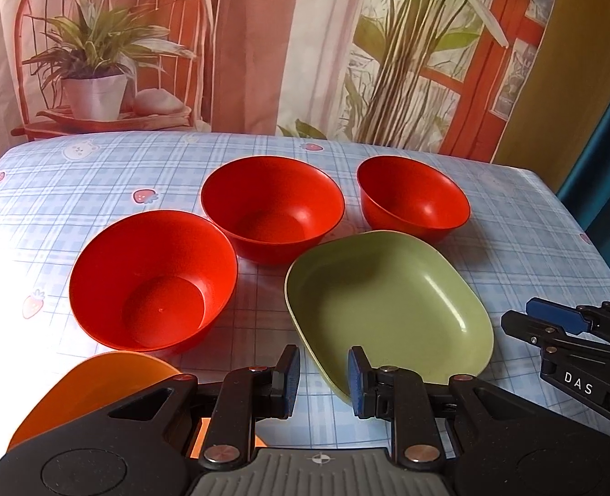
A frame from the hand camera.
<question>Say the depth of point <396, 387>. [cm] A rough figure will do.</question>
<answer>Around 9 centimetres</answer>
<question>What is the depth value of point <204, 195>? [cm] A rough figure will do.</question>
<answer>Around 25 centimetres</answer>
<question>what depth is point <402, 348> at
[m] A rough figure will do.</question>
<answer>Around 0.23 metres</answer>
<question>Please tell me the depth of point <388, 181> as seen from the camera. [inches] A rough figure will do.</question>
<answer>Around 13 inches</answer>
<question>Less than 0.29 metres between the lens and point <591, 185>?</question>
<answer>No</answer>
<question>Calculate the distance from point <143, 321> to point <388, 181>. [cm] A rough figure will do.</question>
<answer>Around 25 centimetres</answer>
